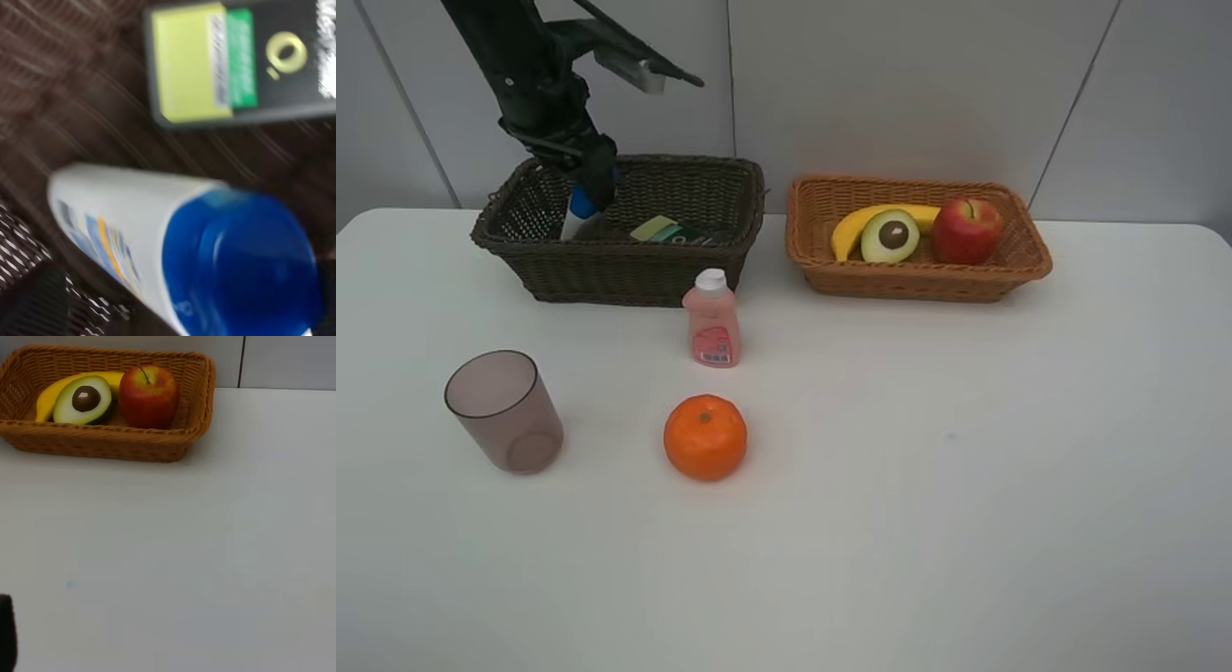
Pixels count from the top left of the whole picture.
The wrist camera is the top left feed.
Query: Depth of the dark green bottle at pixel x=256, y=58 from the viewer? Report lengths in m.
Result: 0.192 meters.
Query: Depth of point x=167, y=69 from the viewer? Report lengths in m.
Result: 0.198 meters.
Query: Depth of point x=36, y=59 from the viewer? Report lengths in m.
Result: 0.218 meters.
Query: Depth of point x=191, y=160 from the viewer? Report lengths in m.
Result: 0.243 meters.
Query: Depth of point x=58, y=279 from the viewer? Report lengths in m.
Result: 0.110 meters.
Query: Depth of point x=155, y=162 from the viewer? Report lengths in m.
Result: 0.246 meters.
